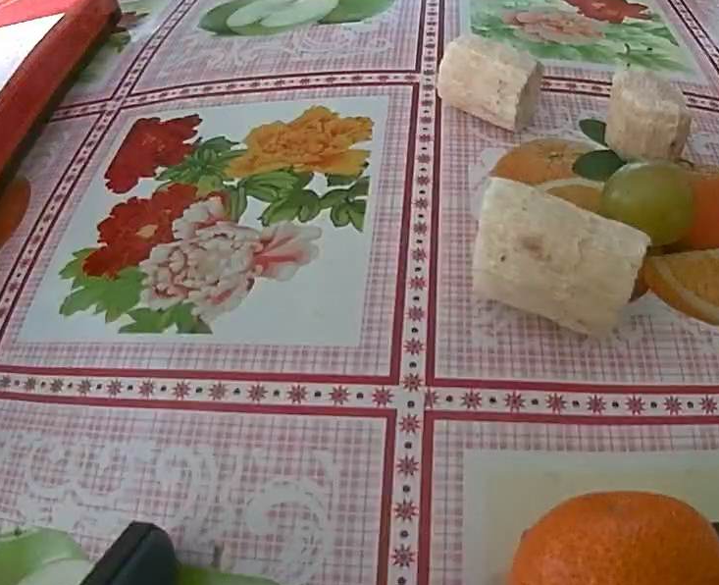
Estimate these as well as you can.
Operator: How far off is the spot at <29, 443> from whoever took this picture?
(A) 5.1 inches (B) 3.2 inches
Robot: (A)
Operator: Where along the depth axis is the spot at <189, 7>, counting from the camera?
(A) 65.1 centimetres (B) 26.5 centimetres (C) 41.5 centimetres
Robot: (B)
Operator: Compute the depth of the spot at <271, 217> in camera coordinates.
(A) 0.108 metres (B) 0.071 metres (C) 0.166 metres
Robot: (C)
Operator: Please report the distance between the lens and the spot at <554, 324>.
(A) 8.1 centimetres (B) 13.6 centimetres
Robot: (B)
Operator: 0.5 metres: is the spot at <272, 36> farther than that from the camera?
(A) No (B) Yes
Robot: (A)
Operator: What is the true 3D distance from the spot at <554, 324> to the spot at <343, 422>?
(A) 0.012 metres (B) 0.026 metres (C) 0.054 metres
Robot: (C)
